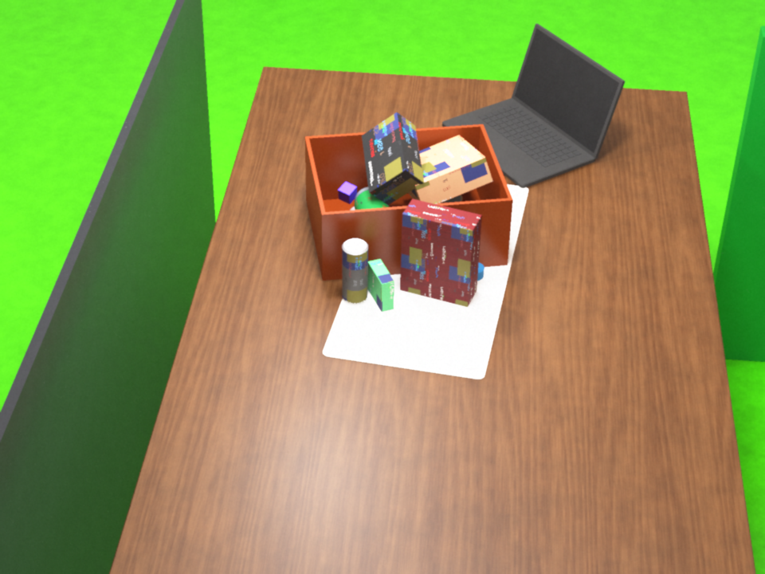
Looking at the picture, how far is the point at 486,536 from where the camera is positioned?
8.490 feet

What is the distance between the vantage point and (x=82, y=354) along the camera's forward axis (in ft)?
9.30

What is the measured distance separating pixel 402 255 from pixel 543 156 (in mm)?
613

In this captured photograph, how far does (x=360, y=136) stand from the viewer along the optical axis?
10.788 feet

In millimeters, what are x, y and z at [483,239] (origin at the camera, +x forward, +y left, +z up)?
(3146, -213, 100)

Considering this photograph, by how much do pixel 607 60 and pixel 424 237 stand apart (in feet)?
9.33

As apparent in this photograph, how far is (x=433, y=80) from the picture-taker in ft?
12.52

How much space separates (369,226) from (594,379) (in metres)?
0.56

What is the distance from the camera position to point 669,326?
10.006 ft

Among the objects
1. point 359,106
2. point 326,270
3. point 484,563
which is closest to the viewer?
point 484,563

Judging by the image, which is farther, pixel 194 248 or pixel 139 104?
pixel 194 248

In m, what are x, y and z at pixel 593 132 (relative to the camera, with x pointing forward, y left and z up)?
(3.513, -0.497, 0.363)

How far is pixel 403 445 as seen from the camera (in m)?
2.76

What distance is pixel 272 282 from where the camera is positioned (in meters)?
3.14

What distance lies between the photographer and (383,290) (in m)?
3.03

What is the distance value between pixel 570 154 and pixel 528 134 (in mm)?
126

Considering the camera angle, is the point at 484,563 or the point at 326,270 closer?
the point at 484,563
